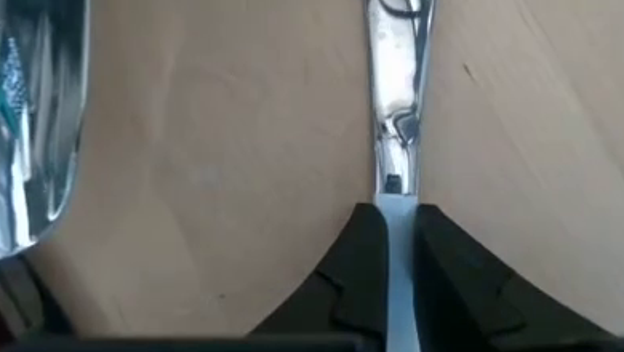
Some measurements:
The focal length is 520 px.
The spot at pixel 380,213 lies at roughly 0.09 meters from the camera.
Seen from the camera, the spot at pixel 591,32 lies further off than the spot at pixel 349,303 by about 0.03 meters.
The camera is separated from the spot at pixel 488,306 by 0.07 meters.
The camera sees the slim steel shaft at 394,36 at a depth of 0.09 meters.
